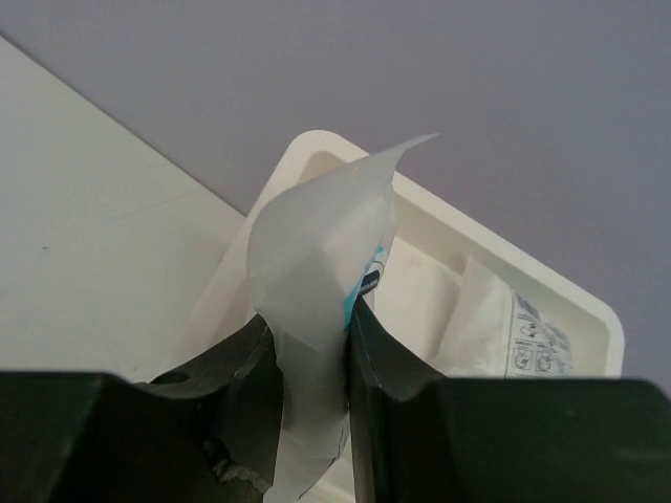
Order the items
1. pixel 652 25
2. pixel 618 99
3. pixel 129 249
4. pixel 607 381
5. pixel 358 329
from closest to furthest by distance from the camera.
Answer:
pixel 607 381 < pixel 358 329 < pixel 652 25 < pixel 618 99 < pixel 129 249

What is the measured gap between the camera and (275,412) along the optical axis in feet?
0.37

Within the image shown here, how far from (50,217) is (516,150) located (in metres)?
0.45

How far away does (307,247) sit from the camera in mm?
115

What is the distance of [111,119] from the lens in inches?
19.52

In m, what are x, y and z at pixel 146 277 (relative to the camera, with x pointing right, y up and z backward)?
(-0.204, -0.021, -0.440)

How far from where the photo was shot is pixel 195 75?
15.09 inches

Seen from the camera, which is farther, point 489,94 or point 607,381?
point 489,94

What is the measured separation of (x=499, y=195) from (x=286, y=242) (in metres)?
0.26

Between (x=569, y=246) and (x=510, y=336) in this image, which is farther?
(x=569, y=246)

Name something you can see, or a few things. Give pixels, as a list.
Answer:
- clear packet (321,241)

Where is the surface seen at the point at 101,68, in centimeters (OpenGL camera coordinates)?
(-25.6, 20.6, -44.2)

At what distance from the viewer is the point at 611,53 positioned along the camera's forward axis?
0.24 meters

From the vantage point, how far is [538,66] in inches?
10.12

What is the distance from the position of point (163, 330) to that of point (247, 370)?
15.20 inches

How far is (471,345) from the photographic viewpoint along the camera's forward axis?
0.27 m

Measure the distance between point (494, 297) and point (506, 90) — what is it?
0.14 meters

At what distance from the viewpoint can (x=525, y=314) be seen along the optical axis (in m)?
0.28
